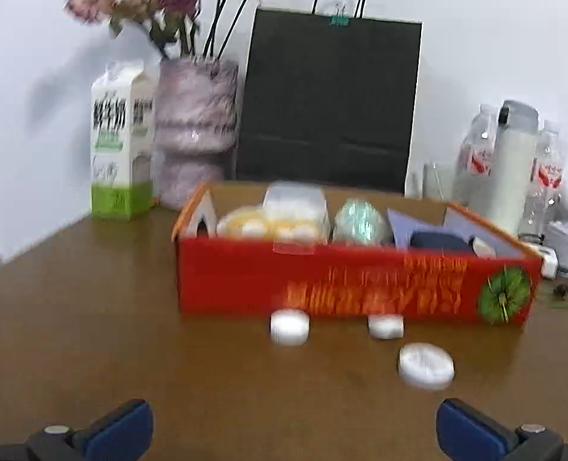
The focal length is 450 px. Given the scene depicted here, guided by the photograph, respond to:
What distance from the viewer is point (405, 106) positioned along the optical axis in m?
0.624

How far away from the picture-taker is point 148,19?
0.613m

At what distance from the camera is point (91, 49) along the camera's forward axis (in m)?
0.750

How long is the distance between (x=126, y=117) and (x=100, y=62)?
26.2 centimetres

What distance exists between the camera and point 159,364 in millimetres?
288

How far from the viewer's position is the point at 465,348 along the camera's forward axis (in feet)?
1.110

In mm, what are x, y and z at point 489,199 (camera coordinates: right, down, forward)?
(311, -55, 630)

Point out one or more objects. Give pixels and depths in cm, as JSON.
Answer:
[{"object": "bare brown table", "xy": [61, 322], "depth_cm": 33.2}, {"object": "biggest tin", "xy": [424, 365], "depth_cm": 29.5}, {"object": "red box", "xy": [347, 285], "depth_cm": 35.2}, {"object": "milk carton", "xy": [120, 155], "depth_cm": 60.9}, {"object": "black paper bag", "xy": [331, 96], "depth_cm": 63.7}]

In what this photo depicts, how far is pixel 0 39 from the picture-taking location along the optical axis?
0.751 metres

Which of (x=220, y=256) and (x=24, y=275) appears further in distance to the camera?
(x=24, y=275)

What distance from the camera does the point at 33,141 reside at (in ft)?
2.648

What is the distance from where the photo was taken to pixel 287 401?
0.861 ft

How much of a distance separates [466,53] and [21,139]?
0.872 metres

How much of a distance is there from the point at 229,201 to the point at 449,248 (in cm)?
26.9

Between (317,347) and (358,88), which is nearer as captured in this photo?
(317,347)

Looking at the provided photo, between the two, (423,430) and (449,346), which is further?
(449,346)

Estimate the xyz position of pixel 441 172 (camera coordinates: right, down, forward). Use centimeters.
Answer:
(25.4, -9.9, 69.2)

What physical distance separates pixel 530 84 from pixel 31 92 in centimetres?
95.4
